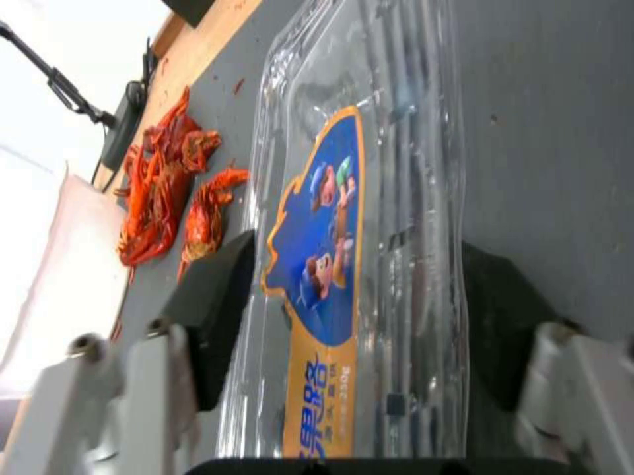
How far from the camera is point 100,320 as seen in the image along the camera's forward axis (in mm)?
356

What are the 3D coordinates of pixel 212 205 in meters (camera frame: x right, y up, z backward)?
(-0.079, 0.021, -0.241)

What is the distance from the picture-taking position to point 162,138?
0.362m

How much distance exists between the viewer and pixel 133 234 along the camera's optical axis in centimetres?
33.2

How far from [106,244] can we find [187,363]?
360 mm

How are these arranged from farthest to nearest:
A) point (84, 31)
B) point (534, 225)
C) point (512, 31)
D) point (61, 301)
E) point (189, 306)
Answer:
point (84, 31)
point (61, 301)
point (512, 31)
point (534, 225)
point (189, 306)

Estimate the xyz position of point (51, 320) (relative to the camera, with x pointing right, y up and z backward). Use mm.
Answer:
(-268, -57, -321)

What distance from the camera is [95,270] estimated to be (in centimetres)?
35.1

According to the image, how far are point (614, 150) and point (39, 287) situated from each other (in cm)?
42.2

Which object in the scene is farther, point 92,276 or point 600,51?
point 92,276

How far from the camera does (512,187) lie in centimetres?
11.5

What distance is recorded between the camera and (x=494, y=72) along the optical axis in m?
0.132

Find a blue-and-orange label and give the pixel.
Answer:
[317, 277]

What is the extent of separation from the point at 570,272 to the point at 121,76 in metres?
0.898

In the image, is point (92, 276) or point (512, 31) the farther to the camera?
point (92, 276)

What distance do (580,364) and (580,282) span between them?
0.129 feet

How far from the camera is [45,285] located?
31.3 cm

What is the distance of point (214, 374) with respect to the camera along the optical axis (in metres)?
0.085
